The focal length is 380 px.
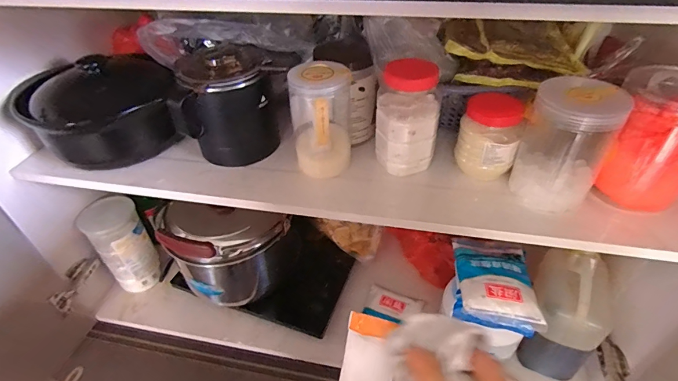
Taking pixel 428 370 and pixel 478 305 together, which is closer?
pixel 428 370

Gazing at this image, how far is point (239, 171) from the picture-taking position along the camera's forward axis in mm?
595

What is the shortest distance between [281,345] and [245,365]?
99mm

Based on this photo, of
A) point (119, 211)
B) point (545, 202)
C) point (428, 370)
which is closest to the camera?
point (428, 370)

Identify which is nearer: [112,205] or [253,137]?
[253,137]

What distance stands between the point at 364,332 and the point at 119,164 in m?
0.495

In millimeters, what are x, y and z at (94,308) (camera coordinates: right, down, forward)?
(-515, 249, 796)

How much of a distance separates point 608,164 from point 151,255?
83.0 cm

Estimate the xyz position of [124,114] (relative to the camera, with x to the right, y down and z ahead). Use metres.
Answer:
(-0.304, -0.108, 0.537)

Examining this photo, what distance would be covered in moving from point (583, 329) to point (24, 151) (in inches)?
36.90

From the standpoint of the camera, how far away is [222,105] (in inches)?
21.29

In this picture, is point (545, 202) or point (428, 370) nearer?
point (428, 370)

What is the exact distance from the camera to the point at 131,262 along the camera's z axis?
2.557 feet

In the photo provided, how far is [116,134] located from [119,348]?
0.535 m

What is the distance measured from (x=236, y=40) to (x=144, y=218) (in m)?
0.439

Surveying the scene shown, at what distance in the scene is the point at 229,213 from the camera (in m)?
0.682

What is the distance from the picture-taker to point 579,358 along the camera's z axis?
2.017 ft

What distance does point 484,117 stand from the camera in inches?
19.96

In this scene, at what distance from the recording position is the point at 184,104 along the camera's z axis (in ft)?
1.703

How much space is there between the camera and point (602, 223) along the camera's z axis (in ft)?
1.761

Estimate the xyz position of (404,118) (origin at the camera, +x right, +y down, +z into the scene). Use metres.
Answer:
(0.095, -0.103, 0.546)

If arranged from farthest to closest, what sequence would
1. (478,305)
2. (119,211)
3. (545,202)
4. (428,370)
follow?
(119,211) → (478,305) → (545,202) → (428,370)

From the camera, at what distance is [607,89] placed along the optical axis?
0.441m
